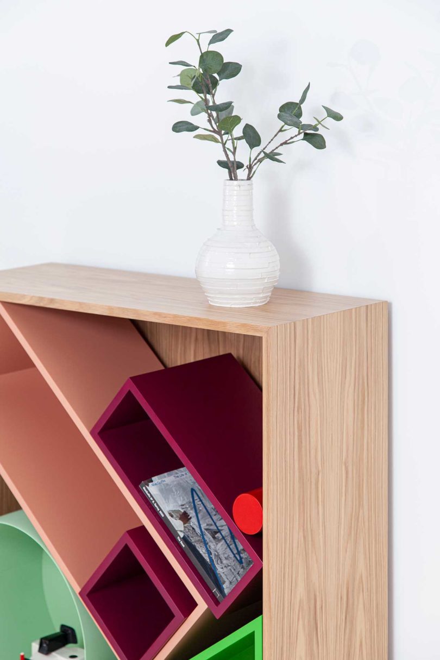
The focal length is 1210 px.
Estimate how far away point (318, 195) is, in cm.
231.5
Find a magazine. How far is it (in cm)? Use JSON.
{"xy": [198, 529], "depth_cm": 224.6}
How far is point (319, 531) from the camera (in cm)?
211.7
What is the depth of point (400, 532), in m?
2.29
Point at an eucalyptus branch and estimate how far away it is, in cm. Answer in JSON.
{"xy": [225, 110], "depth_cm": 213.5}
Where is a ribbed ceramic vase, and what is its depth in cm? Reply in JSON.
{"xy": [237, 254], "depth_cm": 210.1}
